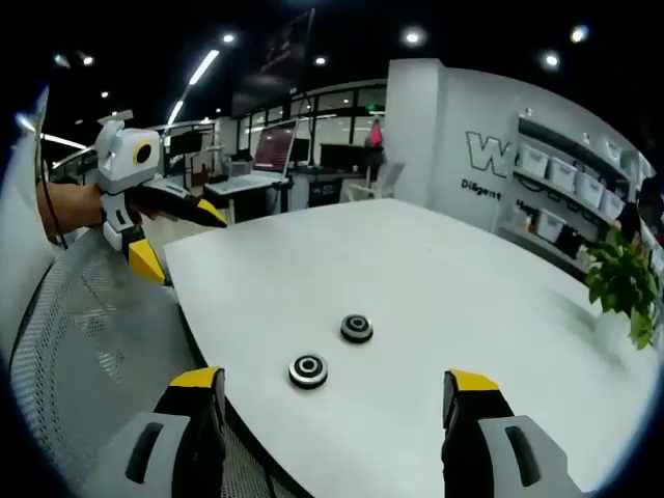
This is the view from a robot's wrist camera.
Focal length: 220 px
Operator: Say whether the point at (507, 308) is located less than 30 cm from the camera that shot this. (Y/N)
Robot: N
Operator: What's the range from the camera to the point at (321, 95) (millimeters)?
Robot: 2941
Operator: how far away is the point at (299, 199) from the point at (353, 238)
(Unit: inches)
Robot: 64.3
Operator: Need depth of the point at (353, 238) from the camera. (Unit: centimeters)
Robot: 59.5
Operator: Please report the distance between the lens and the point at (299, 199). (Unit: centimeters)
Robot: 207.6
